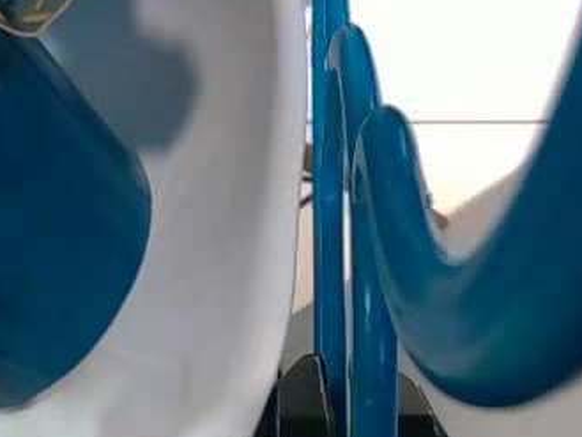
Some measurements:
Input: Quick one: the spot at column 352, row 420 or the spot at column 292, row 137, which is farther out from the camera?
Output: spot at column 292, row 137
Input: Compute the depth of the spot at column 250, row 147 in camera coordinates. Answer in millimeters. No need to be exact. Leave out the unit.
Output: 425
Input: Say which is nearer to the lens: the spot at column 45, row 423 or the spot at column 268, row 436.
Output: spot at column 268, row 436
